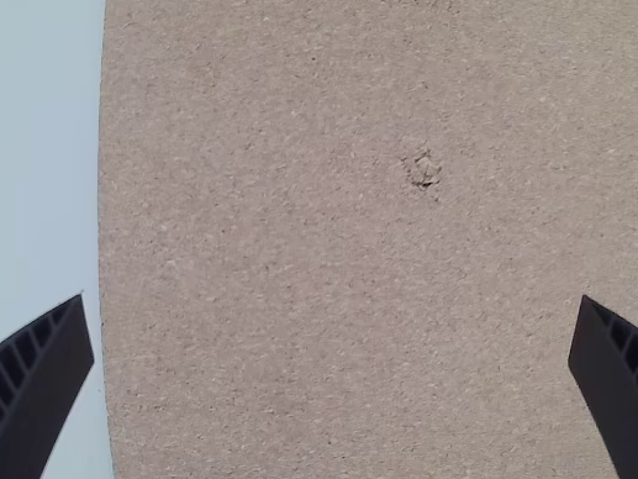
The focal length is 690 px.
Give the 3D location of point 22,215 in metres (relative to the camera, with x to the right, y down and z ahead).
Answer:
(-0.119, -0.010, 0.249)

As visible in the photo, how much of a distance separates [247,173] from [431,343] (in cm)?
9.0

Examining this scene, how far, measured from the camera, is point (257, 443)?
243mm

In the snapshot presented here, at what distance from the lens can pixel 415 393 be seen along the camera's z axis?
0.241 m

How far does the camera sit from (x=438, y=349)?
0.241m

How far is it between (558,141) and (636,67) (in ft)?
0.165

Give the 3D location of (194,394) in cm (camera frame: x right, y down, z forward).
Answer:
(-4.6, 5.7, 24.4)

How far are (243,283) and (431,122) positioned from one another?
0.089 m

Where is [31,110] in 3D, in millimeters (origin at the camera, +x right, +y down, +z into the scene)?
(-117, -53, 250)

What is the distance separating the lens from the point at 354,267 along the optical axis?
242 millimetres

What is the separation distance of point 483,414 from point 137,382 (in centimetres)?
13.0

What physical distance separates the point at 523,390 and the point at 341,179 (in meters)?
0.104

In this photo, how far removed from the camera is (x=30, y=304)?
0.249m

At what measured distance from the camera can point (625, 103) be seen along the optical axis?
24.0 centimetres

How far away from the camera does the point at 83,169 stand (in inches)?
9.77

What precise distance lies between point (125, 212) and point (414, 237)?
0.107 meters

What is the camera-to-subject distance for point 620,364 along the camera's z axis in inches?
4.12

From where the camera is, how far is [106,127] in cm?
24.8
